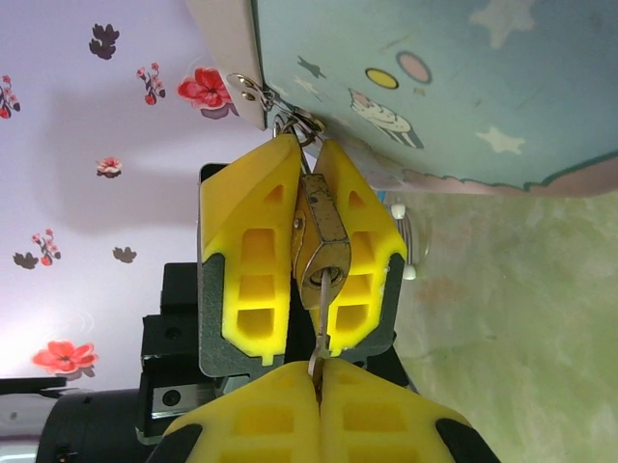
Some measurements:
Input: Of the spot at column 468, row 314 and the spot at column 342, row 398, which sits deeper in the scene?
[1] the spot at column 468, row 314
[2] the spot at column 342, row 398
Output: 1
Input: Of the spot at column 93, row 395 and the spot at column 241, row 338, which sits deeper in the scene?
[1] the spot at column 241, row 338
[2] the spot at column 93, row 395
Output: 2
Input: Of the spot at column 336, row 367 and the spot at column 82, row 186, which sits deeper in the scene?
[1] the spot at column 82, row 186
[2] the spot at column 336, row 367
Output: 1
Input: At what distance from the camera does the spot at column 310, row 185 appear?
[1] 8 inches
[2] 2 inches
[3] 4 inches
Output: 3
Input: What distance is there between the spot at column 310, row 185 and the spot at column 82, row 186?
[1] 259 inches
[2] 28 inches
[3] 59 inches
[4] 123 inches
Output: 2
